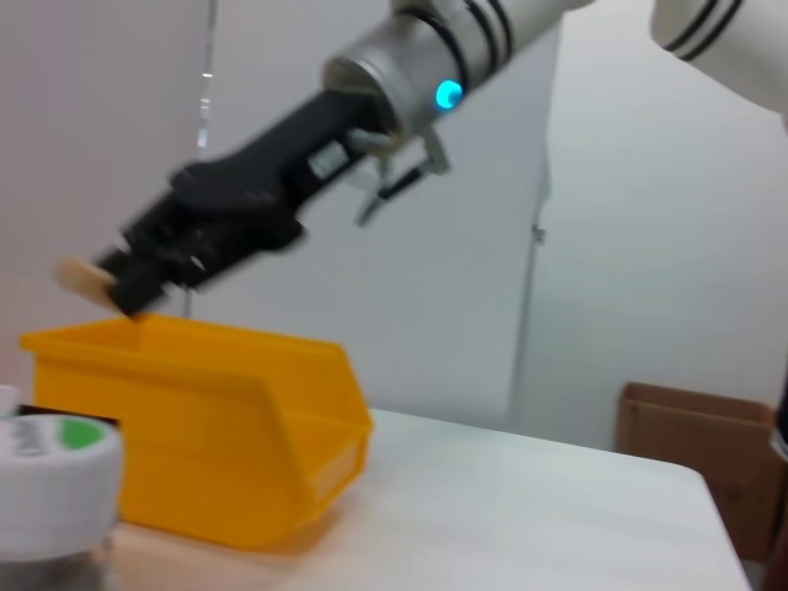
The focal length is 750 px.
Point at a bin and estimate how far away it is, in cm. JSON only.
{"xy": [248, 425], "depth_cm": 47.3}
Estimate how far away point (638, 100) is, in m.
2.642
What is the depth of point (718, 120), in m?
2.600
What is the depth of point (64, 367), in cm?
50.7
